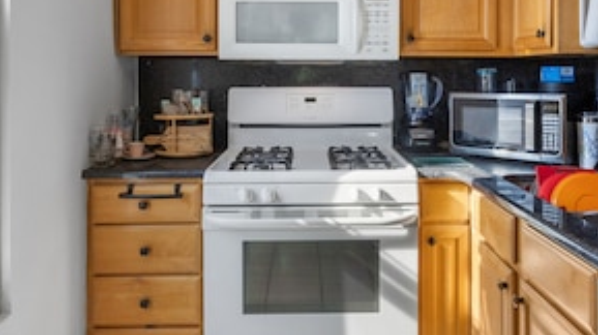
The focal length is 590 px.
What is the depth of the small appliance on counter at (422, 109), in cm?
279.7
